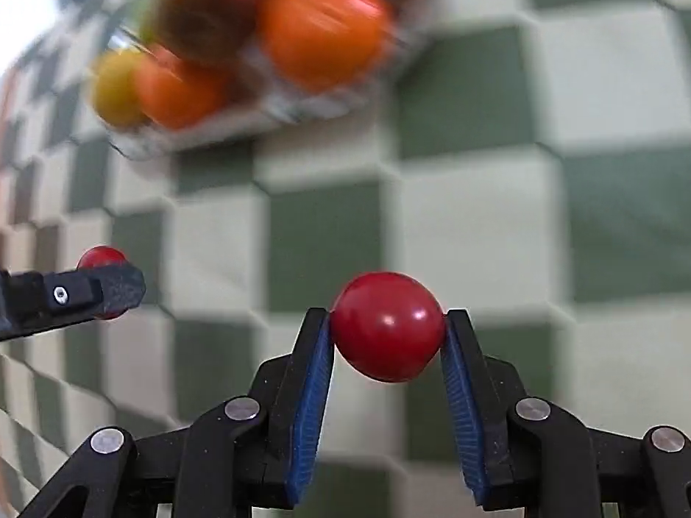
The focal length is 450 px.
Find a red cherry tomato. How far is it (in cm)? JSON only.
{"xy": [386, 322], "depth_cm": 11.2}
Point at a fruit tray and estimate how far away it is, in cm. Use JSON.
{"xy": [268, 103], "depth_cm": 26.0}
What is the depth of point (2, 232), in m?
0.45
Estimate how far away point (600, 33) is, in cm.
22.4
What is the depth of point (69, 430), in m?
0.34
